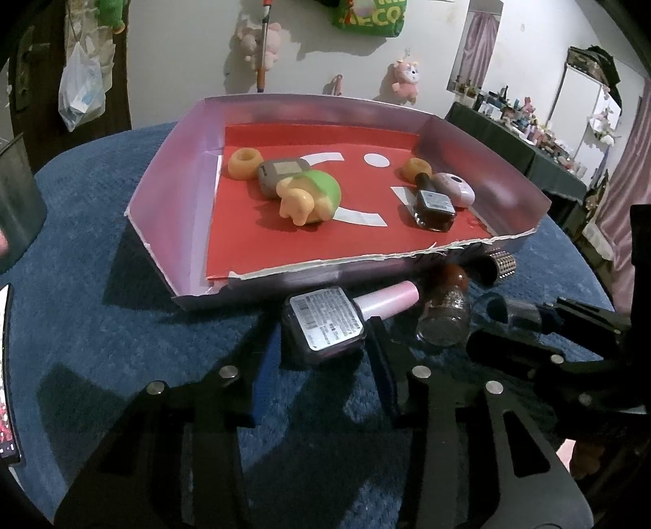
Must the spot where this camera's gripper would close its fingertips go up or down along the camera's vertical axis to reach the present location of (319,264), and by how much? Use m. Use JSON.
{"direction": "up", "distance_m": 0.033}

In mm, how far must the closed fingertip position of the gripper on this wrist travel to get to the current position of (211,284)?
68

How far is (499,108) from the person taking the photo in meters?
1.116

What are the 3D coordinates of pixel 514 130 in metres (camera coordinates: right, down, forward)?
(1.170, -0.790, 1.046)

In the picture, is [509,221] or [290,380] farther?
[509,221]

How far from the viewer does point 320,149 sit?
0.282 metres

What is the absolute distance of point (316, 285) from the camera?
124 millimetres

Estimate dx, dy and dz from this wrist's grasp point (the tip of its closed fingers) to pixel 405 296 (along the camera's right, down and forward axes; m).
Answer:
(0.046, -0.015, 0.004)

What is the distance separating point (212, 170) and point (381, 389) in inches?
9.34

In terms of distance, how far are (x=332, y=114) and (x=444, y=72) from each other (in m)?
1.400

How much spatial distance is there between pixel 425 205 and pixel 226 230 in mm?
159

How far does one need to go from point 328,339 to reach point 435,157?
32.1cm

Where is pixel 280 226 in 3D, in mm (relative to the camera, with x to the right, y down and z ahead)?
(-30, -24, 179)

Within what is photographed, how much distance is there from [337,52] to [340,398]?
4.395ft

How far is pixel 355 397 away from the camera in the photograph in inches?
4.22

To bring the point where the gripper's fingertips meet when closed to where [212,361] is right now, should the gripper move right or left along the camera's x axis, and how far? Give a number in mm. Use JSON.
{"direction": "left", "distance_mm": 54}

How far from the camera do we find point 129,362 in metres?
0.095

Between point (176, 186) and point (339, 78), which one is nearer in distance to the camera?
point (176, 186)

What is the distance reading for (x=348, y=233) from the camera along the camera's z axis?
0.605 feet

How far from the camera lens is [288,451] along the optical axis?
0.085 metres

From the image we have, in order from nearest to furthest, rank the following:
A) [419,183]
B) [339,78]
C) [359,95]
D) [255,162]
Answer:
1. [255,162]
2. [419,183]
3. [339,78]
4. [359,95]

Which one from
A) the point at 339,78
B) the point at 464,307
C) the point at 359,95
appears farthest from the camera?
the point at 359,95

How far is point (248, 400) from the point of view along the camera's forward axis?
2.59 inches

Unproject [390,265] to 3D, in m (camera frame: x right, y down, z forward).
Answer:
(0.034, 0.003, 0.124)

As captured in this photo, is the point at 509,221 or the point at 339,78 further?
the point at 339,78

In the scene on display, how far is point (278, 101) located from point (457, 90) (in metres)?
1.543

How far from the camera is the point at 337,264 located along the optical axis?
108 millimetres
